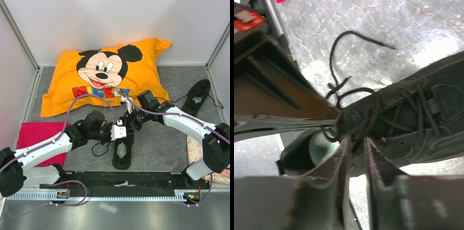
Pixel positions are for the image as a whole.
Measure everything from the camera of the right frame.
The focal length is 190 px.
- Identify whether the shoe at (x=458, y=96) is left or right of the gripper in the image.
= right
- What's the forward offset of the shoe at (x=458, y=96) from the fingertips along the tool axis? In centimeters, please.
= 2.6
